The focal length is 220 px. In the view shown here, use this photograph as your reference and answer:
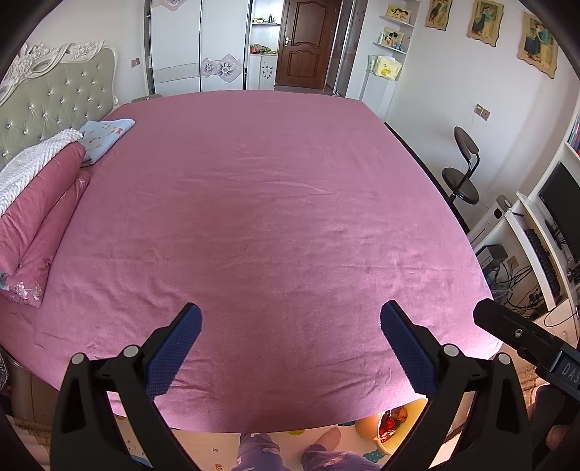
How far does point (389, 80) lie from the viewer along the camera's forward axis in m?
2.06

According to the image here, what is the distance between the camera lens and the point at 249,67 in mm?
1963

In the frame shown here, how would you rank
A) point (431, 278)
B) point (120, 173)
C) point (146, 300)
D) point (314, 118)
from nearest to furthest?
point (146, 300) → point (431, 278) → point (120, 173) → point (314, 118)

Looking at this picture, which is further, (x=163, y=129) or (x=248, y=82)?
(x=248, y=82)

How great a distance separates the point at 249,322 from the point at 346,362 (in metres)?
0.22

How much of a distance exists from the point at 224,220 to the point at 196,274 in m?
0.18

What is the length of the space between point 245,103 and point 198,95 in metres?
0.47

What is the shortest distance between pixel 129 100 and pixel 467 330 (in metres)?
2.96

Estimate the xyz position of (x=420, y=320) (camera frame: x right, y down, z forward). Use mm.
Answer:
(330, 197, 472)

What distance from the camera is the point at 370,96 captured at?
238.8 centimetres

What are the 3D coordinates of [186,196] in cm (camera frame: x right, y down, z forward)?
(-33.7, -14.9, 65.0)

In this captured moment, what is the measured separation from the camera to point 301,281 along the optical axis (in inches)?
20.37

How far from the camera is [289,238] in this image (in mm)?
589

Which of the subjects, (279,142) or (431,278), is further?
(279,142)

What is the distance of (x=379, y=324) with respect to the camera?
46.4 centimetres

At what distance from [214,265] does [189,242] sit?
0.11 metres

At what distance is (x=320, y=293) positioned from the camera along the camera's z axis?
504 mm

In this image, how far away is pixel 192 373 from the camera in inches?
14.03

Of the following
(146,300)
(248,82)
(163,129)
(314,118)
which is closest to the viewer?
(146,300)

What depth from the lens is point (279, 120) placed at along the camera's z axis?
1039mm

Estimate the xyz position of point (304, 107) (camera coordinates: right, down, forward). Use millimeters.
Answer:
(85, -853, 1210)

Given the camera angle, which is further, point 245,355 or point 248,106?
point 248,106

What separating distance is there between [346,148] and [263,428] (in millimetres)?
1038
